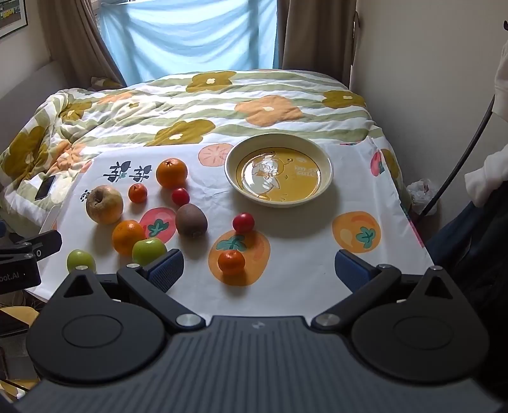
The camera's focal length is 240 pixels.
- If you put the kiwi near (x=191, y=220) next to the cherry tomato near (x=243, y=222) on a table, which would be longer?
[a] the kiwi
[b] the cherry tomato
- [a]
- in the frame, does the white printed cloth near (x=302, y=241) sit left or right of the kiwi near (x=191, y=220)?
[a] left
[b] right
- [b]
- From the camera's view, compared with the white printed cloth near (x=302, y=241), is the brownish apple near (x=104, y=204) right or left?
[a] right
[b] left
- [b]
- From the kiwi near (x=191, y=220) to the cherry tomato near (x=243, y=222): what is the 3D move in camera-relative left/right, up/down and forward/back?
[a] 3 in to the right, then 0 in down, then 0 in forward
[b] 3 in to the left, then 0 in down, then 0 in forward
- [a]
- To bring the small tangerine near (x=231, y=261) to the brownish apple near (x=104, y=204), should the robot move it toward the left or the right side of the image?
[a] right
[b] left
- [b]
